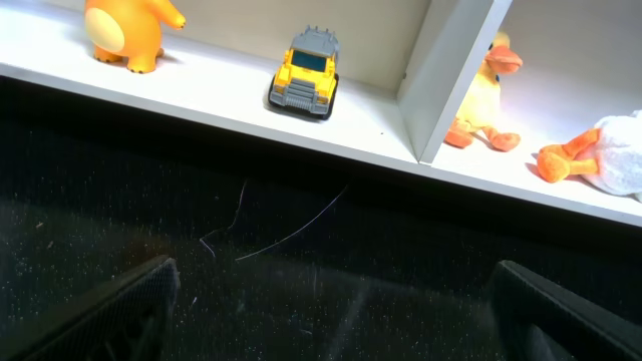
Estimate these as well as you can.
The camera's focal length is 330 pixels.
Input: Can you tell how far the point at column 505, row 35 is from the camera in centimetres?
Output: about 34.4 cm
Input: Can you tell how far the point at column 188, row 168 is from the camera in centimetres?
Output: about 37.0 cm
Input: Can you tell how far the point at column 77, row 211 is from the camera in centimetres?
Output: about 28.7 cm
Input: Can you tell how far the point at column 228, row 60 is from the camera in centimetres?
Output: about 40.9 cm
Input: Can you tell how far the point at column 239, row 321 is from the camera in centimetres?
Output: about 23.8 cm
